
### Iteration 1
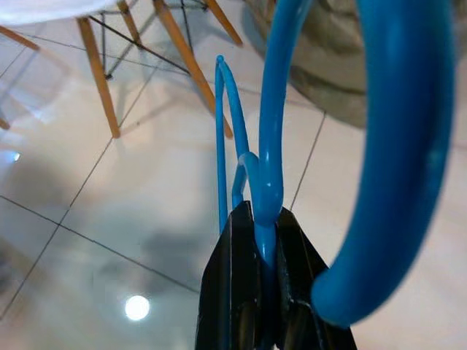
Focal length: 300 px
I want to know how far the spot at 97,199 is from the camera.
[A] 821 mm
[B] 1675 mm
A
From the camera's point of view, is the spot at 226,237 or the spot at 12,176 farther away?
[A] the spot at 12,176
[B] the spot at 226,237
A
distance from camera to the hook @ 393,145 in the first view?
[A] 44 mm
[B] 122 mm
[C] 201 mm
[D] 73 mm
A
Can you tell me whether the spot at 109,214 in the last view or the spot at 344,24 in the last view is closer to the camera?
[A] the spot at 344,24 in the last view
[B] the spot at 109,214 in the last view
A

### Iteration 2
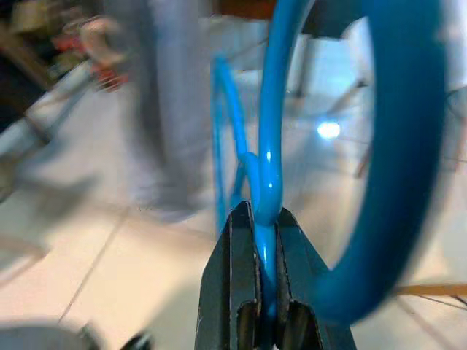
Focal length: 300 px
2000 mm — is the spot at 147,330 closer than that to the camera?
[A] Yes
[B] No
A
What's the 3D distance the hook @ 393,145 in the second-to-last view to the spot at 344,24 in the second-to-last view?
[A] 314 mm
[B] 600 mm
B
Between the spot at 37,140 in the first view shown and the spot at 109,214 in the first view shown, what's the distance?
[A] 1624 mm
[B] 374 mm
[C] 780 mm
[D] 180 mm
B
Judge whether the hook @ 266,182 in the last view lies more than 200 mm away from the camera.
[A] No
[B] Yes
A
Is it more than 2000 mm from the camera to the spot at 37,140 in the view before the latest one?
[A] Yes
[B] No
B
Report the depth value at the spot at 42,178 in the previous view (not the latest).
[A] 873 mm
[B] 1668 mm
A
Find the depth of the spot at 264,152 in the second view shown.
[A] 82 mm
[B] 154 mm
A
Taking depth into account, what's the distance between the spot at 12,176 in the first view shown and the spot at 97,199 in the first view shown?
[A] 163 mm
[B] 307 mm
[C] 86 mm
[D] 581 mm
B
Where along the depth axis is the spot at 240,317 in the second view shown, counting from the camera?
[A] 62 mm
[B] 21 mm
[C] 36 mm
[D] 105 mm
A
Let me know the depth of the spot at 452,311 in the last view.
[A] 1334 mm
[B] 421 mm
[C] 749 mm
C
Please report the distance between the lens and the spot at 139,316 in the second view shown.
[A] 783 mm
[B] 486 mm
A
